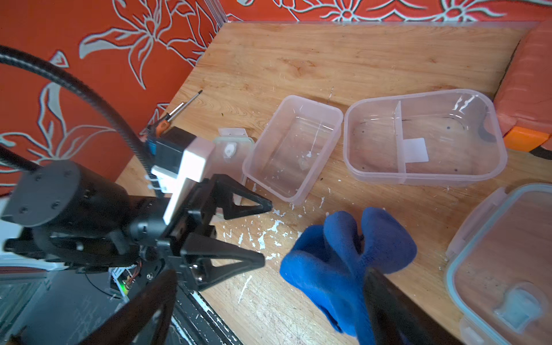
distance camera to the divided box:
13.8 in.
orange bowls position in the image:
Not in this picture.
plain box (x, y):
x=293, y=149
